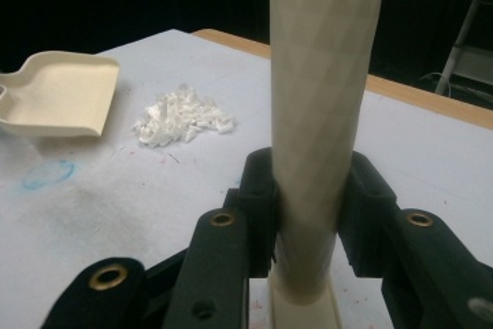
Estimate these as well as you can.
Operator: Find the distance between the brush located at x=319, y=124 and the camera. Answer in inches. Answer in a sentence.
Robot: The brush located at x=319, y=124 appears at a camera distance of 2.8 inches.
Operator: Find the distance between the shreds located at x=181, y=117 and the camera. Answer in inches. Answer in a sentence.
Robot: The shreds located at x=181, y=117 appears at a camera distance of 15.3 inches.
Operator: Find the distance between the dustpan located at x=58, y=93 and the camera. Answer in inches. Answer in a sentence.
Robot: The dustpan located at x=58, y=93 appears at a camera distance of 15.0 inches.
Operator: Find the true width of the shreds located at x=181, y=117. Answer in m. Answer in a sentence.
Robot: The real width of the shreds located at x=181, y=117 is roughly 0.110 metres.
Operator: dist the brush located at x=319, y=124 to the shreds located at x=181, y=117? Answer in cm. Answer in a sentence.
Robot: The Euclidean distance from the brush located at x=319, y=124 to the shreds located at x=181, y=117 measures 35.1 centimetres.
